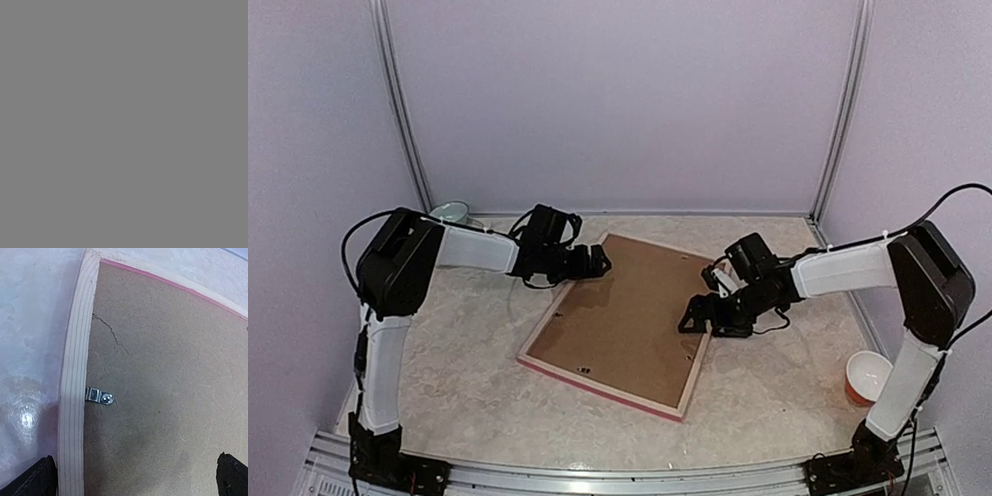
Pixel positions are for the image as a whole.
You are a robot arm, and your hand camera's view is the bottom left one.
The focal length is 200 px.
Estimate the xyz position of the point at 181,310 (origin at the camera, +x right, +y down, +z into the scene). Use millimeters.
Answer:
(56, -61, 179)

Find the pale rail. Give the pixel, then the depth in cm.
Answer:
(73,406), 11.3 cm

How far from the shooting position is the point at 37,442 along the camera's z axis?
10.5cm

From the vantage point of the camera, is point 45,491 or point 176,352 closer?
point 45,491

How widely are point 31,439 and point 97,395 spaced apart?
51 millimetres

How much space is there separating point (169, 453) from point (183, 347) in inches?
3.52

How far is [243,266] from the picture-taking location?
316 mm

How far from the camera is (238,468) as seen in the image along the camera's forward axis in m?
0.07

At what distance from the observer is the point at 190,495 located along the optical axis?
12.7 cm

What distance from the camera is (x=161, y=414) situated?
0.453ft

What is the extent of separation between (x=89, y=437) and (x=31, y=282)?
12.2cm

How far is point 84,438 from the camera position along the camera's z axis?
0.374 ft

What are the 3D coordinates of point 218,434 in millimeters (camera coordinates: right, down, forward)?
(84, 55, 153)

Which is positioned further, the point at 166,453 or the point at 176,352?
the point at 176,352

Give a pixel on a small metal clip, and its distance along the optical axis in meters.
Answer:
(98, 397), 0.125 meters

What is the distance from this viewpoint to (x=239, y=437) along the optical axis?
163 mm

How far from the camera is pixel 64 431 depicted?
0.348 ft

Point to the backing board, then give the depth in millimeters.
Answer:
[188, 395], 152 millimeters

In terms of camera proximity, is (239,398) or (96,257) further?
(239,398)

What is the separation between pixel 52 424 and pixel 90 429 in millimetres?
24
